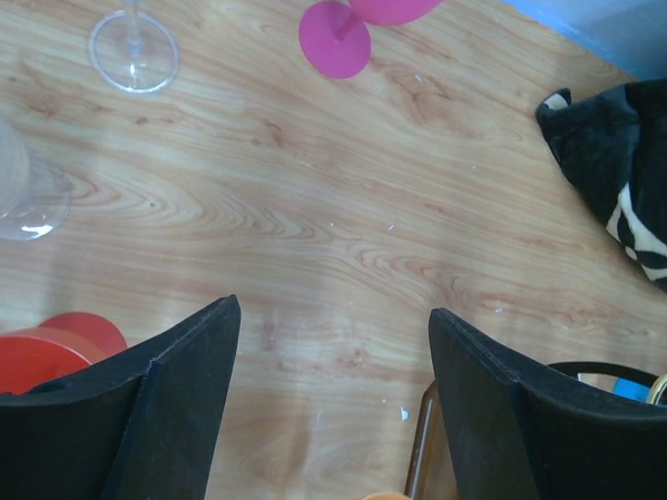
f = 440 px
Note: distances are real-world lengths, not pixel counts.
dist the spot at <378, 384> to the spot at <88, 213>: 30.4cm.
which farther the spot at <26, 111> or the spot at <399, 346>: The spot at <399, 346>.
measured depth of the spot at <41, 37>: 33.3cm.
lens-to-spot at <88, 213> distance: 34.2cm.
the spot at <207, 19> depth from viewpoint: 38.0cm.
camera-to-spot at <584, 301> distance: 54.4cm.
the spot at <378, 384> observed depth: 43.4cm.
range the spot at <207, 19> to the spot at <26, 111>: 16.5cm.
